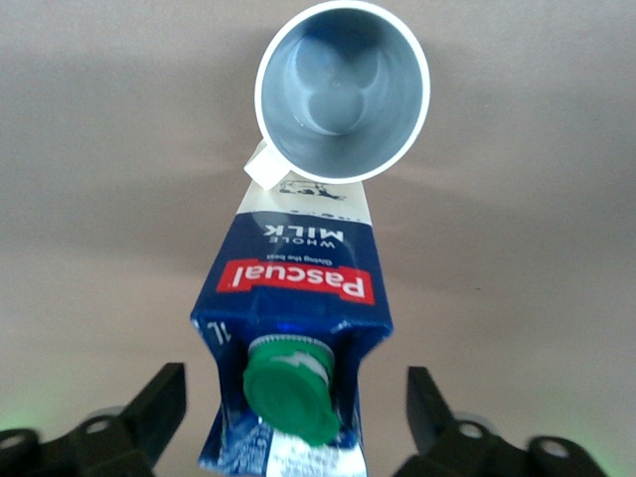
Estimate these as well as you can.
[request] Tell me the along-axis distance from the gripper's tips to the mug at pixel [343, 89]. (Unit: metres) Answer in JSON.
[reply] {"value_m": 0.114}
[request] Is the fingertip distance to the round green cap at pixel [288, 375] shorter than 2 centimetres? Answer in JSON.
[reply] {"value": false}
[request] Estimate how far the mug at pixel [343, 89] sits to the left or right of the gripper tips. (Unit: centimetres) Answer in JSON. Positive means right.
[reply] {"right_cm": 2.5}
